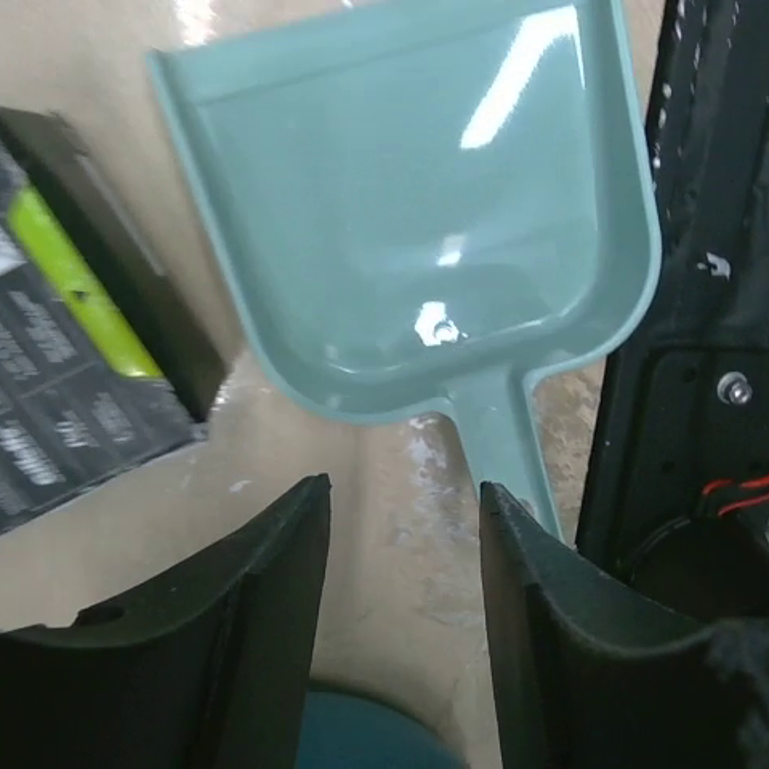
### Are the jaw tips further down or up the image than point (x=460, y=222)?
Down.

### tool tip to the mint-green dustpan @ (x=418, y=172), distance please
Approx. 11.7 cm.

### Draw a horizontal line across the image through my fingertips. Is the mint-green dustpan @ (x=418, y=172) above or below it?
Above.

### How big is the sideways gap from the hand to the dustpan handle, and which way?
Right by 2.8 cm.

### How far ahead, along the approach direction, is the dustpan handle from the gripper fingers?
Approx. 5.7 cm.

